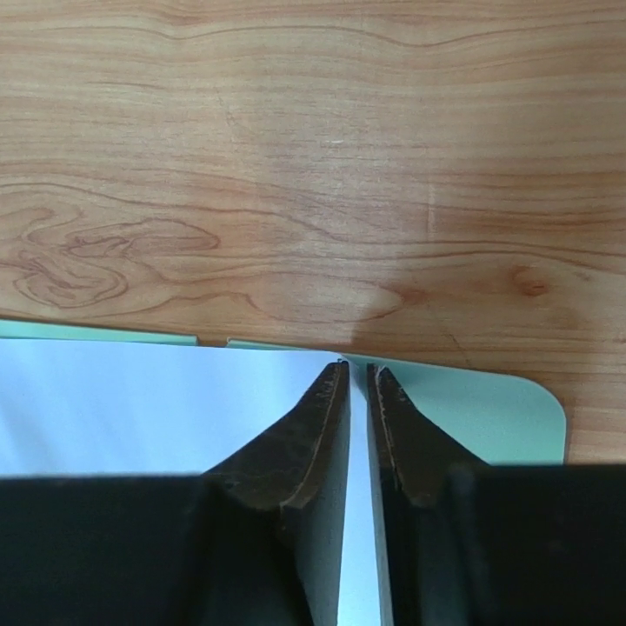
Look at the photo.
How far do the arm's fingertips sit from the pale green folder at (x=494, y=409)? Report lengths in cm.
3.7 cm.

